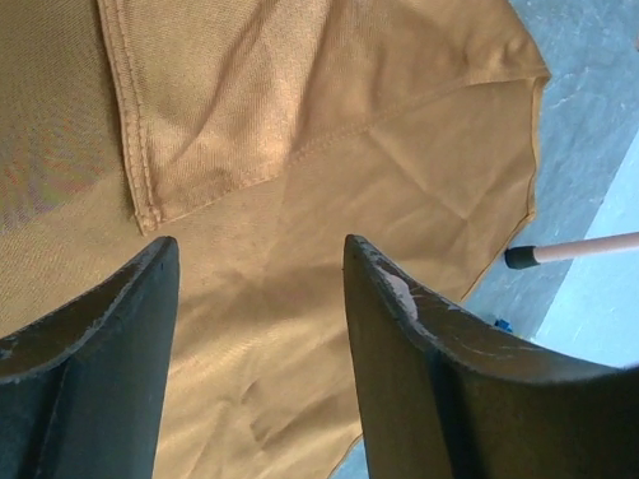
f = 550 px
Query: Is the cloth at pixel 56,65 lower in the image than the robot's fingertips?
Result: No.
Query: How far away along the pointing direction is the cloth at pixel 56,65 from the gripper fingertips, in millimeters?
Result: Approximately 36 millimeters.
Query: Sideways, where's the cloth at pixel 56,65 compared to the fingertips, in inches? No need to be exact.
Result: Left by 2 inches.
